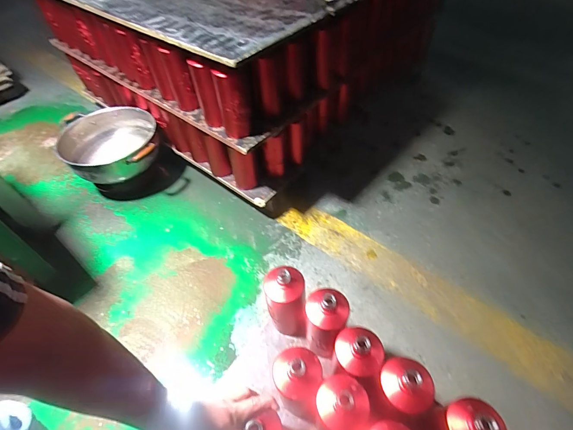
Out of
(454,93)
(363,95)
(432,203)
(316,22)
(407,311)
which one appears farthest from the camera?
(454,93)

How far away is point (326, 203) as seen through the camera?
1.125 metres

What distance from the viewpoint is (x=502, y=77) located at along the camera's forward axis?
136.6 centimetres

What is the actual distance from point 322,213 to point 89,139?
901 millimetres

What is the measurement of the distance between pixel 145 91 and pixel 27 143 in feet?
2.545

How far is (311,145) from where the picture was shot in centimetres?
119.8

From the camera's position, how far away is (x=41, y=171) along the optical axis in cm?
128.5

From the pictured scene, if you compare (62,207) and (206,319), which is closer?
(206,319)

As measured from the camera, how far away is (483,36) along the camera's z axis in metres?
1.383

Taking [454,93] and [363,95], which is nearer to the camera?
[363,95]

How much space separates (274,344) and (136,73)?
0.900 meters

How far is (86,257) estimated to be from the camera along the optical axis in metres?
1.009

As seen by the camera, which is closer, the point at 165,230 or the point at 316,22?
the point at 316,22

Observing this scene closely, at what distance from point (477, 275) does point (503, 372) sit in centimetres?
25.2

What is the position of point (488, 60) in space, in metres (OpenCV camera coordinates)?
(0.874, -0.667, 1.387)

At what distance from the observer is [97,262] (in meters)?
1.001

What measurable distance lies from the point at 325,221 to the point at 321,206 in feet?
0.221

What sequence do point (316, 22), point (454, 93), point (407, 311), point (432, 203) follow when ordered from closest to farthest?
point (316, 22) → point (407, 311) → point (432, 203) → point (454, 93)

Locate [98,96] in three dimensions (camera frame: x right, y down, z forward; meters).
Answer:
(-0.799, -0.505, 1.364)

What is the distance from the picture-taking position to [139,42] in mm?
882

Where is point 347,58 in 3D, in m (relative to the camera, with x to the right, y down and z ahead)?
(0.193, -0.494, 1.013)

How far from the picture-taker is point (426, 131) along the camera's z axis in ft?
4.383

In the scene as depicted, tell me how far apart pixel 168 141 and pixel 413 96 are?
1.105m
